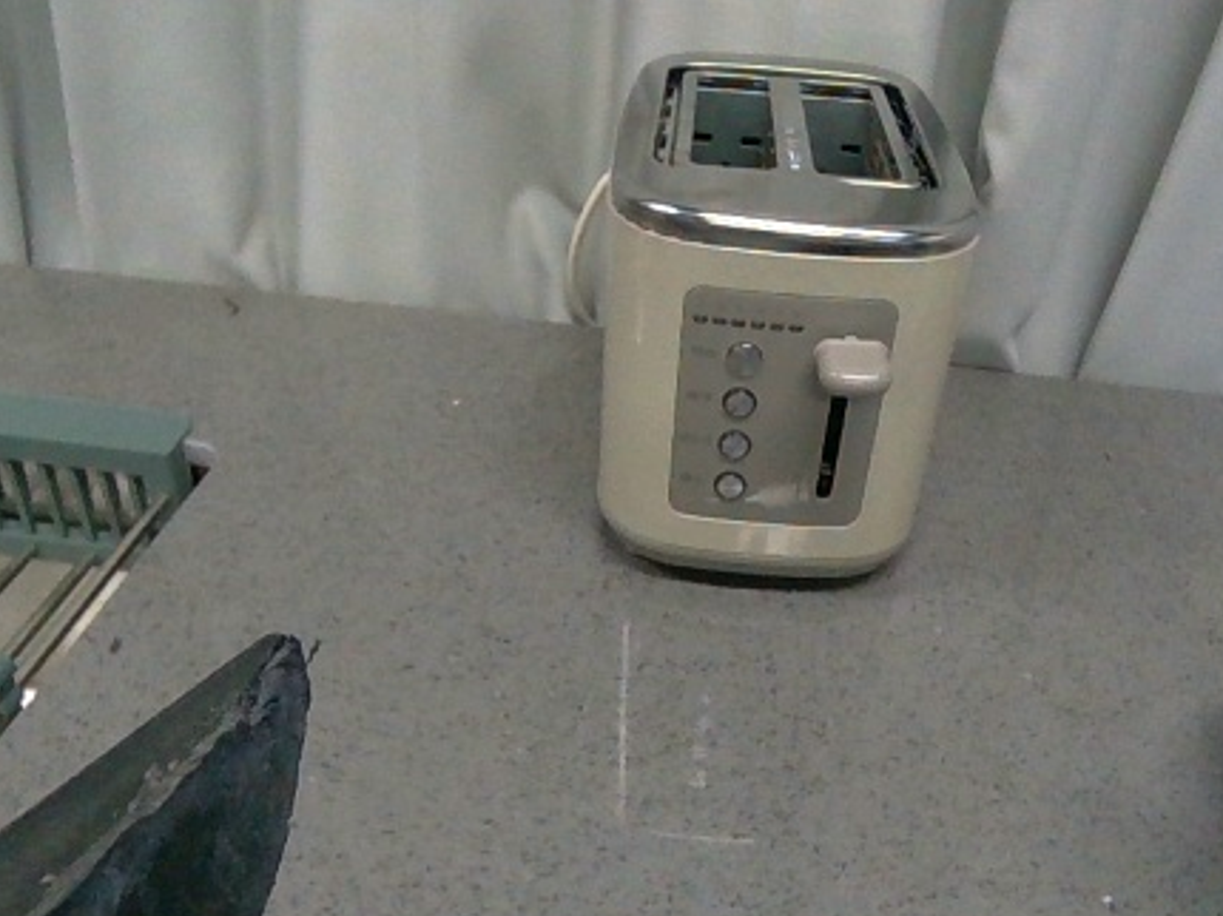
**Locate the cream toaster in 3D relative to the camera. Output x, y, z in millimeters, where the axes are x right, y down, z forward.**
(51, -103, 440)

